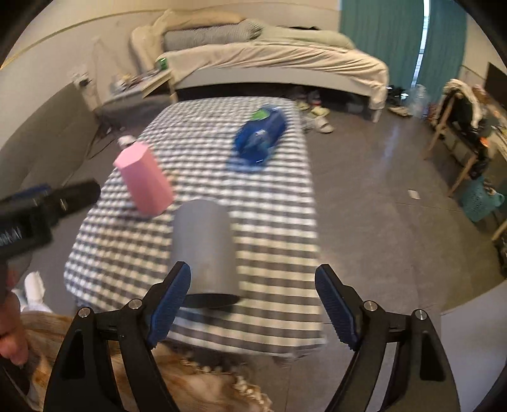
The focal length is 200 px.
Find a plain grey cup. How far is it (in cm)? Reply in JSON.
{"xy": [203, 242], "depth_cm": 17.2}
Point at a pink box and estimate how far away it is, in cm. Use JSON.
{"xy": [150, 189], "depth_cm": 24.1}
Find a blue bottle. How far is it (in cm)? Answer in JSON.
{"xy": [256, 140], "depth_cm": 29.0}
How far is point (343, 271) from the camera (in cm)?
71.9
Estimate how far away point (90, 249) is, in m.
0.237
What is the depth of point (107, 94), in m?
0.961
